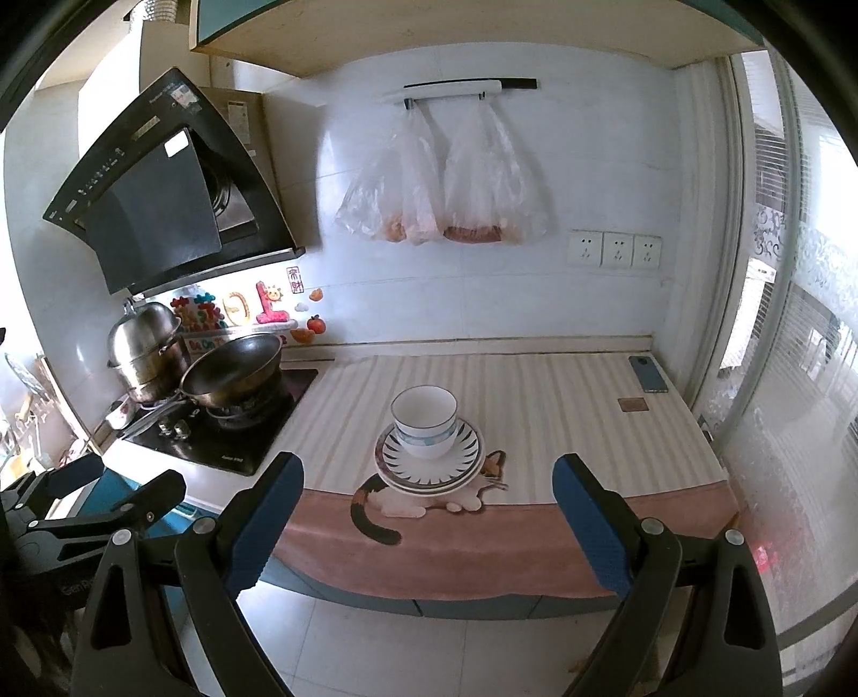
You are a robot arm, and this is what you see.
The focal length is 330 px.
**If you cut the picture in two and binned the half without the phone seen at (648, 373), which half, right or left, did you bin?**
left

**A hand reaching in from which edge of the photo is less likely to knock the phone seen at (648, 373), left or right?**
left

